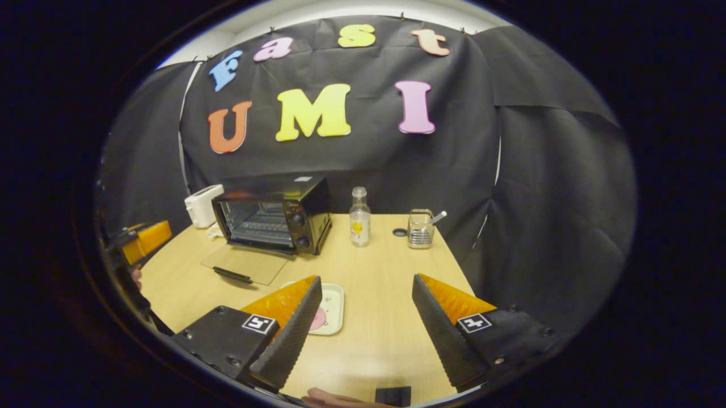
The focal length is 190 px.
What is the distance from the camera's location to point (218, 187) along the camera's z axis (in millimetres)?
690

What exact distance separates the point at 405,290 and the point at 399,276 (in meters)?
0.055

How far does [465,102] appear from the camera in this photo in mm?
642

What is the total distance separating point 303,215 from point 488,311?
433 millimetres

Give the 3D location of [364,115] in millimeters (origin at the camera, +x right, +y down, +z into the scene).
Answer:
(-1, -451, 702)

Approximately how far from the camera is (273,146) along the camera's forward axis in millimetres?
751

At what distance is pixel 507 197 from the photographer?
0.680 metres

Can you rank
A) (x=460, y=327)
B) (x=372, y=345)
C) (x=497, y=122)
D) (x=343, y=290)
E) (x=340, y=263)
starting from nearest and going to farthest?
(x=460, y=327), (x=372, y=345), (x=343, y=290), (x=340, y=263), (x=497, y=122)

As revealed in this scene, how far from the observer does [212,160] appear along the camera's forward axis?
2.445 feet

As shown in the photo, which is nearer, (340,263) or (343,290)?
(343,290)

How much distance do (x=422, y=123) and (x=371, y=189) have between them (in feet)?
1.368

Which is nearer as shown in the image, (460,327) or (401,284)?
(460,327)

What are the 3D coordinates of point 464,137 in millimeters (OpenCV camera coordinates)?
(473, -376, 718)

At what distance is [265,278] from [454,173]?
0.889 metres

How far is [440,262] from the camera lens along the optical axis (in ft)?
1.526

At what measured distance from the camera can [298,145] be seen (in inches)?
29.74

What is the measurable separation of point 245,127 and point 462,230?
1.313m

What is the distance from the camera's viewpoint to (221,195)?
18.76 inches

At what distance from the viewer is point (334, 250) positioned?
53.7 centimetres

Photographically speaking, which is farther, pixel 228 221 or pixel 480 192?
pixel 480 192

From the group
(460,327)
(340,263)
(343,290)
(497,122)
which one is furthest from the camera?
(497,122)

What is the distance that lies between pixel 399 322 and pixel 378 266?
196 mm

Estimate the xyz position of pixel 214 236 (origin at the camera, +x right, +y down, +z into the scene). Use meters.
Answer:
(-0.625, 0.136, 0.557)
